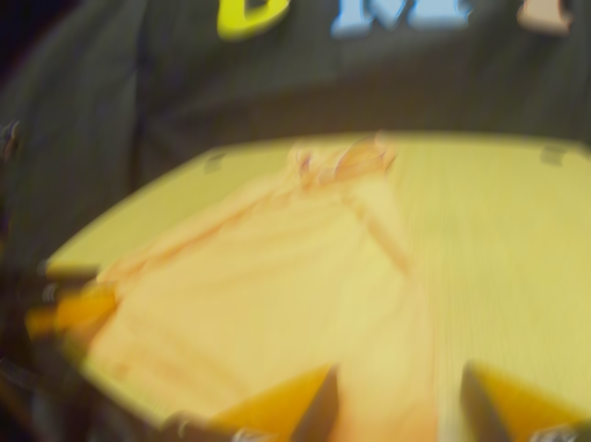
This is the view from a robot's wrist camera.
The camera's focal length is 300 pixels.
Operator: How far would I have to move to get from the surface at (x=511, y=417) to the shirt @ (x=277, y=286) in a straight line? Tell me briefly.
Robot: Straight line: 21.1 cm.
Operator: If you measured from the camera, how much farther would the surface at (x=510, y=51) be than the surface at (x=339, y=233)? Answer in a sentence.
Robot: The gap is 14.9 cm.
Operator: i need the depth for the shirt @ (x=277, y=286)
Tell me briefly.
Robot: Looks like 25.2 cm.
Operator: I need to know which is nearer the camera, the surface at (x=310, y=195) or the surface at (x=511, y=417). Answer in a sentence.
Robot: The nearer one is the surface at (x=511, y=417).
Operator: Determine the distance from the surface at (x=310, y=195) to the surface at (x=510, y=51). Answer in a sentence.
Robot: I get 63.6 cm.
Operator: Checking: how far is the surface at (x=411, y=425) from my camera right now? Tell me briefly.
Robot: 11.3 cm from the camera.
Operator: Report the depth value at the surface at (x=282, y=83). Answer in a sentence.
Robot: The depth is 75.5 cm.
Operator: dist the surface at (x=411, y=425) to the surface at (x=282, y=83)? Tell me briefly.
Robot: About 86.3 cm.
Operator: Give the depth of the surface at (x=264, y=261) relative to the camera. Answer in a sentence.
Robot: The surface at (x=264, y=261) sits about 29.0 cm away.
